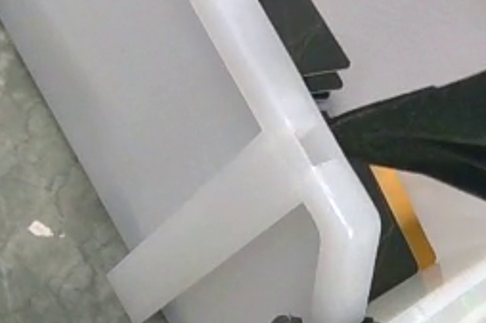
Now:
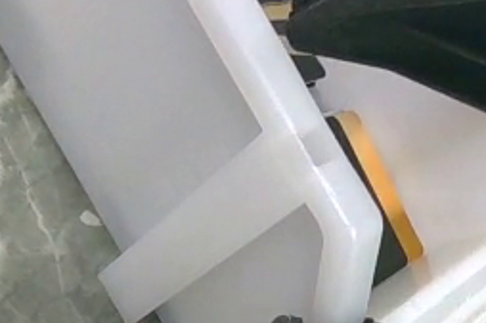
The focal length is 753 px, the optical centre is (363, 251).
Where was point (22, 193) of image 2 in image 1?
out of view
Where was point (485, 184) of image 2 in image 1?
hidden
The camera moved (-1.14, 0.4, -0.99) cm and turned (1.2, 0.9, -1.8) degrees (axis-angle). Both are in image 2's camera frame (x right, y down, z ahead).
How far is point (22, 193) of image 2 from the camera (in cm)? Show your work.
In image 1: out of view, so can't triangulate
Estimated depth ≈ 17.5 cm
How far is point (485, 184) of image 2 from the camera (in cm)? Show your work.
In image 1: hidden, so can't triangulate
Estimated depth ≈ 23.4 cm
